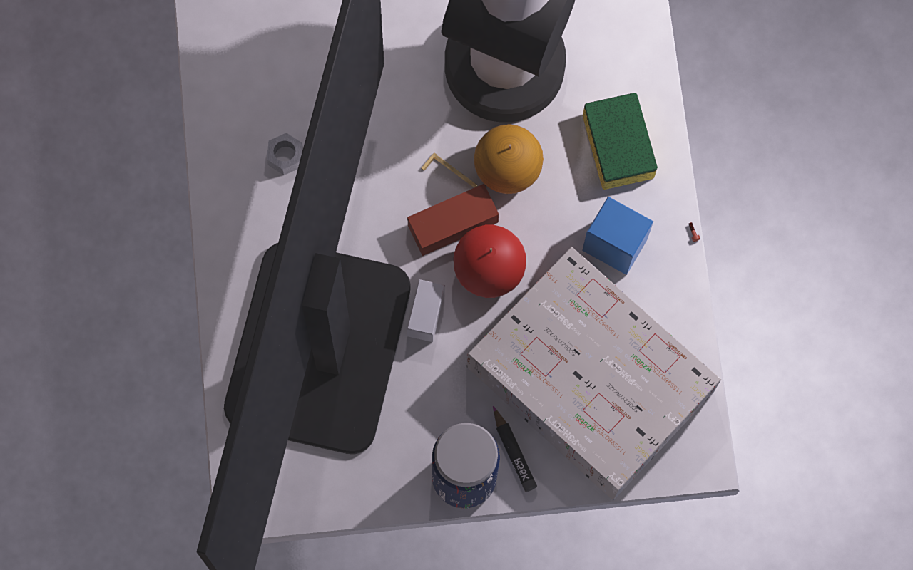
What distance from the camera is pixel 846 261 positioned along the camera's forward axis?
3.253m

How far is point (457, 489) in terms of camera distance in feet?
6.963

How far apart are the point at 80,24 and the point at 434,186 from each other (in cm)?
121.5

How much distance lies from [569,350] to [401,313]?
0.198 metres

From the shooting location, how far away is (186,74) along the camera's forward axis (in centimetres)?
236.7

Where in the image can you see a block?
[617, 235]

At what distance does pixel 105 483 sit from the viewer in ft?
10.304

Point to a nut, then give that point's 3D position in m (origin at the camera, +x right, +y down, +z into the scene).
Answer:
(282, 143), at (-0.198, -0.161, 2.332)

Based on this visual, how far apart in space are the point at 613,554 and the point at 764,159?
2.259 feet

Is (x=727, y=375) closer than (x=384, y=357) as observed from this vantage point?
No

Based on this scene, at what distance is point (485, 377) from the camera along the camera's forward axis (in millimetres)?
2241

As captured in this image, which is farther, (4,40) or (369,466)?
(4,40)

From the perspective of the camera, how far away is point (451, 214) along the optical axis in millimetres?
2291

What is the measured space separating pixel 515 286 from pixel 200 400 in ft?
3.422

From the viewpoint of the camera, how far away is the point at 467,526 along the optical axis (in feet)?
10.267

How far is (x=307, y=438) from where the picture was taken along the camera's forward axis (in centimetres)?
224.1

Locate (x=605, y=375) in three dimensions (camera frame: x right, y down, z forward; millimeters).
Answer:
(161, 97, 2210)

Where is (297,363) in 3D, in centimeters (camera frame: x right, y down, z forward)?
(-16.2, 8.0, 208.6)

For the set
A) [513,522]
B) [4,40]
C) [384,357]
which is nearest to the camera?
[384,357]
